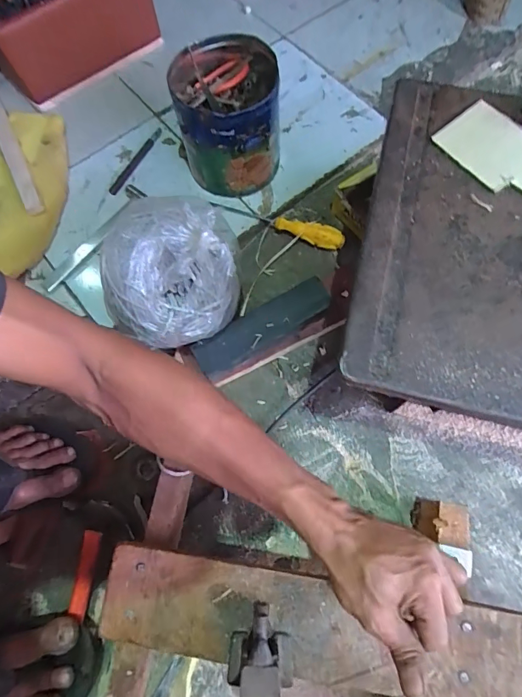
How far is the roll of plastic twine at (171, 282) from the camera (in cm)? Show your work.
Edges: (170, 196), (170, 349)
Actual size ≈ 18.2 cm
Apparent size = 349 - 196 = 153 px
Focal length ≈ 410 px
Depth = focal length · actual size / apparent size = 410 · 18.2 / 153 = 48.8 cm
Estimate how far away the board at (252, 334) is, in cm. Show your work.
Edges: (199, 365), (327, 291)
Actual size ≈ 19.9 cm
Apparent size = √((327 - 199)² + (365 - 291)²) = 148 px
Depth = focal length · actual size / apparent size = 410 · 19.9 / 148 = 55.1 cm
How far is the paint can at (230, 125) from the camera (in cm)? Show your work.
Edges: (223, 34), (223, 197)
Actual size ≈ 24.7 cm
Apparent size = 197 - 34 = 163 px
Depth = focal length · actual size / apparent size = 410 · 24.7 / 163 = 62.1 cm
